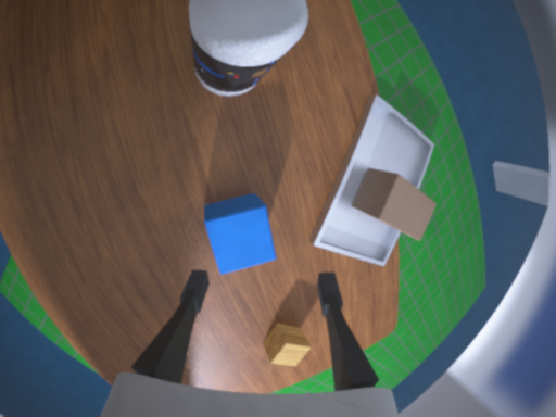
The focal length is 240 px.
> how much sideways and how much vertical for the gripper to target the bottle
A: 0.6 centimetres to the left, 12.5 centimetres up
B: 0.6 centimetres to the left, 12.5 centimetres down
A: 0.6 centimetres to the left, 12.5 centimetres up
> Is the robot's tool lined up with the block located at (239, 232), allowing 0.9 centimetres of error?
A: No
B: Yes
A: No
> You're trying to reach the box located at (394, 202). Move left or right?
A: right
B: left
A: right
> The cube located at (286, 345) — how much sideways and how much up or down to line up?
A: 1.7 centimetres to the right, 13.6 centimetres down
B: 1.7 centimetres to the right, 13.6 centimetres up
A: 1.7 centimetres to the right, 13.6 centimetres down
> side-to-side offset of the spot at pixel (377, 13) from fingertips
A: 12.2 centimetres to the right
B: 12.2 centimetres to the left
A: 12.2 centimetres to the right
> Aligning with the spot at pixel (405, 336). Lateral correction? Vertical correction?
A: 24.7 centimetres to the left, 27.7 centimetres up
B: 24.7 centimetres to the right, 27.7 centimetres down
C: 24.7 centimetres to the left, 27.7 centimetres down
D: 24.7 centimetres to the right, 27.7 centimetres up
B: 24.7 centimetres to the right, 27.7 centimetres down
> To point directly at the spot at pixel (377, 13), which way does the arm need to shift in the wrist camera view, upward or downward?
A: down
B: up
B: up
